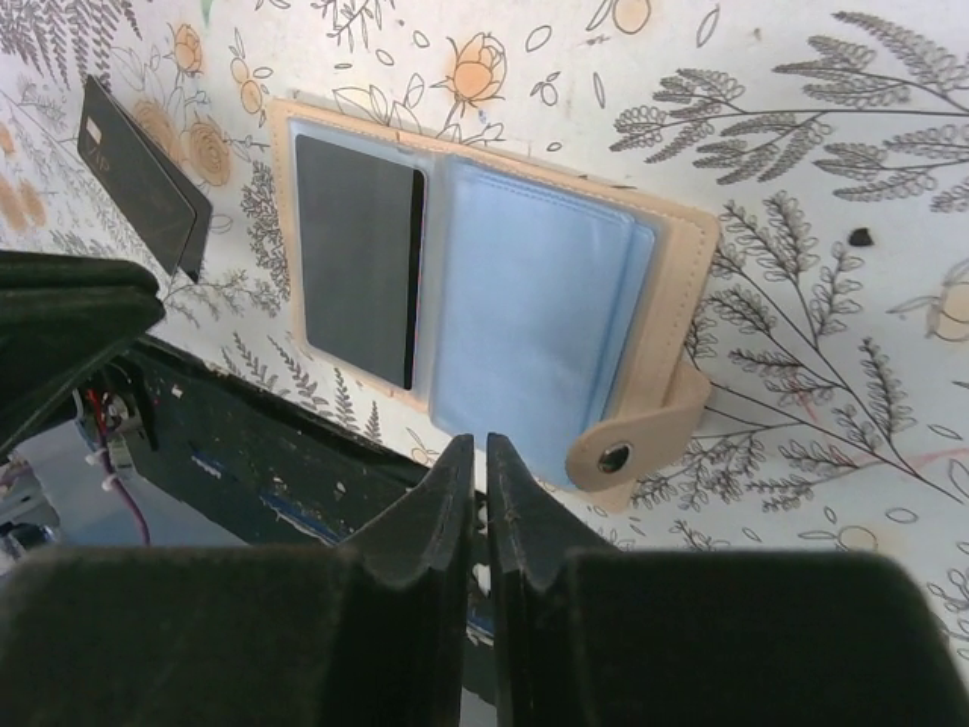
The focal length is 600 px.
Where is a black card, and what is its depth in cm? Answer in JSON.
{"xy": [162, 205], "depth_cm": 28.8}
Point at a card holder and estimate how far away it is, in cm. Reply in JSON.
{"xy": [563, 280], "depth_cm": 16.8}
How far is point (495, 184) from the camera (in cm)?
16.8
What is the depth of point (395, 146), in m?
0.19
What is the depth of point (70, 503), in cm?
65.6
